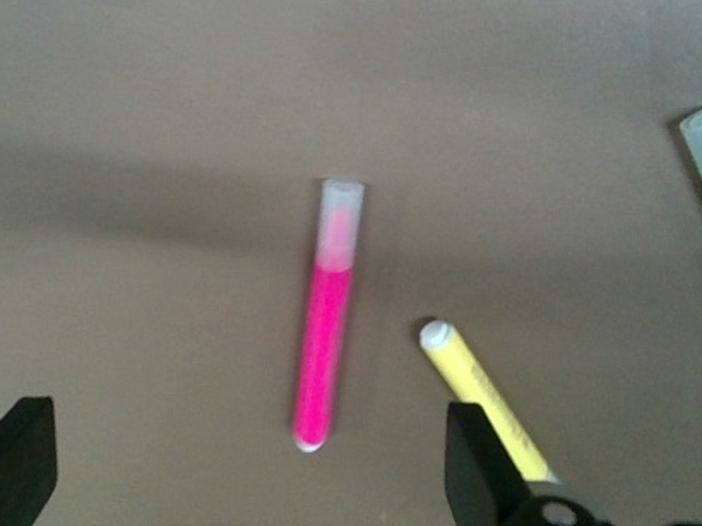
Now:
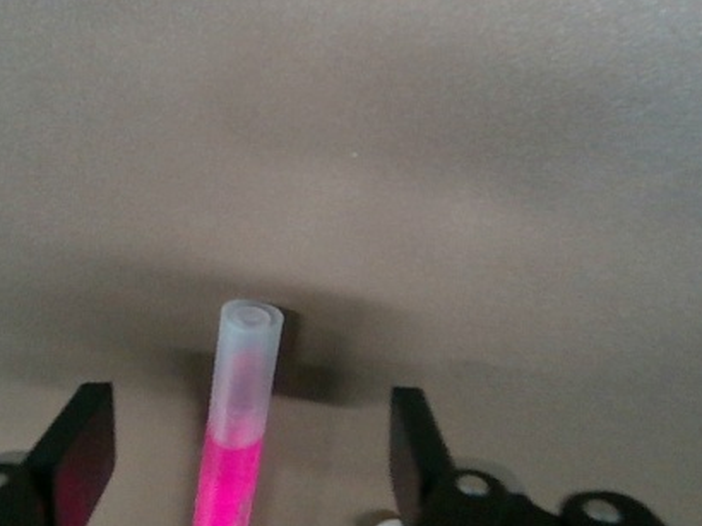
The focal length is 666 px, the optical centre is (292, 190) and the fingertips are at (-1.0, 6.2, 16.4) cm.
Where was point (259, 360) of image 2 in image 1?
[349, 214]
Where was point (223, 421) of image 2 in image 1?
[326, 254]
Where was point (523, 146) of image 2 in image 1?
[506, 70]
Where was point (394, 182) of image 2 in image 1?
[428, 96]
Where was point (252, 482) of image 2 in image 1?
[346, 295]
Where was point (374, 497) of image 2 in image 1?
[424, 308]
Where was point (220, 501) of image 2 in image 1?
[325, 308]
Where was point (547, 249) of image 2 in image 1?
[524, 133]
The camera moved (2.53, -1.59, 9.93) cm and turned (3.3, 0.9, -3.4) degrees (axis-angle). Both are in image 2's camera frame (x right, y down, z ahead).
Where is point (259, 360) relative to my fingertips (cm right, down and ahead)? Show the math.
Match in image 1: (349, 214)
Lens distortion: small
Without the rotation = (349, 214) rotated by (-3.3, -0.9, 3.4) degrees = (336, 256)
Parallax in y = 256 - 360 = -104 px
Pixels from centre = 256 - 190 = 66 px
Depth = (focal length * move down - pixels from centre * move ahead) / parallax = (666 * (-1.59) - 66 * 9.93) / (-104) = (-1058.94 - 655.38) / (-104) = -1714.32 / (-104) = 16.5 cm
Right of the camera = (x - centre x) * depth / focal length = (259 - 292) * 16.5 / 666 = -0.8 cm
Down from the camera = (y - centre y) * depth / focal length = (360 - 190) * 16.5 / 666 = 4.2 cm
Offset = (right, down, depth) - fingertips = (-0.8, 4.2, 16.5) - (-1.0, 6.2, 16.4) = (0.2, -2.0, 0.1) cm
Between the fingers? no
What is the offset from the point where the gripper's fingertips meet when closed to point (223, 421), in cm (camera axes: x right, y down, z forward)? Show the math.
Match in image 1: (326, 254)
Lens distortion: small
Without the rotation = (326, 254) rotated by (-3.3, -0.9, 3.4) degrees = (311, 295)
Parallax in y = 295 - 421 = -126 px
Pixels from centre = 295 - 190 = 105 px
Depth = (focal length * move down - pixels from centre * move ahead) / parallax = (666 * (-1.59) - 105 * 9.93) / (-126) = (-1058.94 - 1042.65) / (-126) = -2101.59 / (-126) = 16.7 cm
Right of the camera = (x - centre x) * depth / focal length = (223 - 292) * 16.7 / 666 = -1.7 cm
Down from the camera = (y - centre y) * depth / focal length = (421 - 190) * 16.7 / 666 = 5.8 cm
Offset = (right, down, depth) - fingertips = (-1.7, 5.8, 16.7) - (-1.0, 6.2, 16.4) = (-0.7, -0.4, 0.3) cm
Between the fingers? yes
